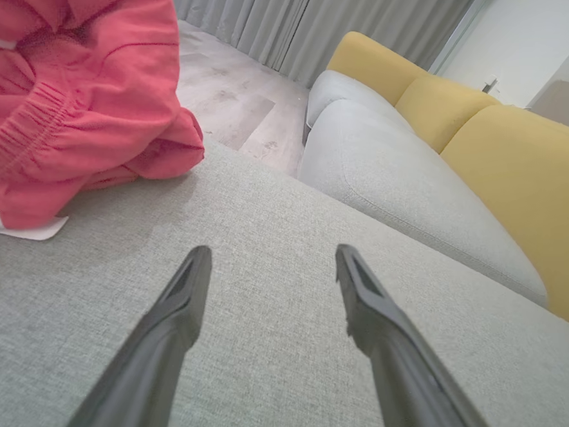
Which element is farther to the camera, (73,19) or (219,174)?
(219,174)

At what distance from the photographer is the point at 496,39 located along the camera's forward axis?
228.4cm

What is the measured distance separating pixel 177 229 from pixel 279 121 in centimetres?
183.9

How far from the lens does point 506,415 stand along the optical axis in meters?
0.225

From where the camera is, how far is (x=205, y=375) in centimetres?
15.5

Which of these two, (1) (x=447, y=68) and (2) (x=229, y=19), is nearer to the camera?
(1) (x=447, y=68)

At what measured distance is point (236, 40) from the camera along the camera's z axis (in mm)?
3366

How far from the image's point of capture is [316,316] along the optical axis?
8.61 inches

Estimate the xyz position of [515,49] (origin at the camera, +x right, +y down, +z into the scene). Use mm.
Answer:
(1434, -1018, 1996)

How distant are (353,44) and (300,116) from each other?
0.834 meters

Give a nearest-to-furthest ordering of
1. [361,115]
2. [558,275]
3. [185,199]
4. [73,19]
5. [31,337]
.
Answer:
1. [31,337]
2. [73,19]
3. [185,199]
4. [558,275]
5. [361,115]

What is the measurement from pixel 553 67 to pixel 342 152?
5.033 ft

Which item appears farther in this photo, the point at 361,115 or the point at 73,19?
the point at 361,115

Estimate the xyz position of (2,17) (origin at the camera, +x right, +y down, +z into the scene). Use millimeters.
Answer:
(-137, -96, 146)

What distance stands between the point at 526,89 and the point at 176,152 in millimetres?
2088

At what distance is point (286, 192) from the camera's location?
1.205 feet

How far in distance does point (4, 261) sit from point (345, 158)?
683 mm

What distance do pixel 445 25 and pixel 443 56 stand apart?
341 mm

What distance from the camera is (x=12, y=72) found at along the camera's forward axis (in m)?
0.162

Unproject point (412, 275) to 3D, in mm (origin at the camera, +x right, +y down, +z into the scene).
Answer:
(132, 65, 328)

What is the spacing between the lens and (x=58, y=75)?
0.173 m

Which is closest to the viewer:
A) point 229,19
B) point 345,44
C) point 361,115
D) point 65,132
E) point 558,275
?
point 65,132

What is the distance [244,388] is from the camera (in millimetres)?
159
